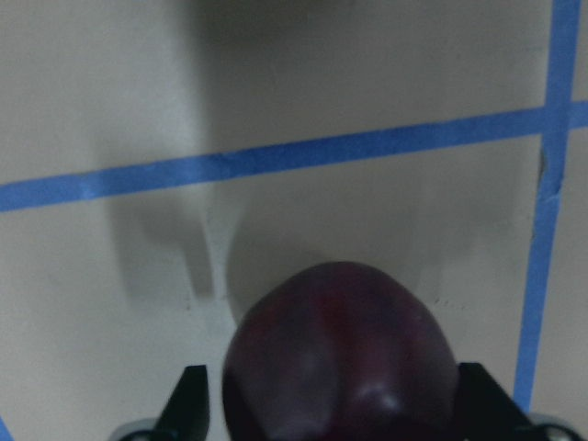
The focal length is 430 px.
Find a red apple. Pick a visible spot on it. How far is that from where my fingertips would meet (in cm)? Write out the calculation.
Where the fingertips would meet: at (329, 375), depth ~ 16.0 cm
Red apple: at (337, 356), depth ~ 12.0 cm
Forward = object depth - fingertip depth = 12.0 - 16.0 = -4.0 cm
Right of the fingertips ~ -0.1 cm
Down from the fingertips ~ -2.0 cm
Total distance = sqrt(forward**2 + right**2 + down**2) = sqrt((-4.0)**2 + (-0.1)**2 + (-2.0)**2) = 4.5 cm
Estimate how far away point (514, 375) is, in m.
0.202
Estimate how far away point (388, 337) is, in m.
0.125
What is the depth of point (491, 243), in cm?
17.0
